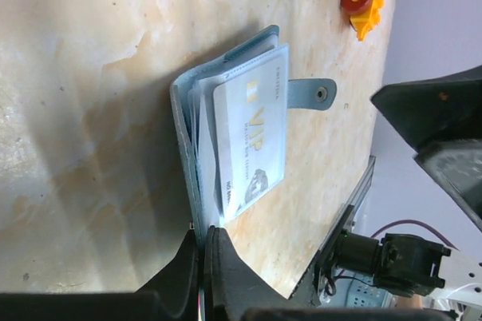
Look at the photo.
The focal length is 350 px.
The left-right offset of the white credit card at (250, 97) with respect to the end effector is 22 mm to the right.
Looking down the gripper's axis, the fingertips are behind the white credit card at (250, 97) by 70 mm.
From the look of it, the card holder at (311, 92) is 219 mm from the camera.
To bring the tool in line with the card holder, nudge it right.
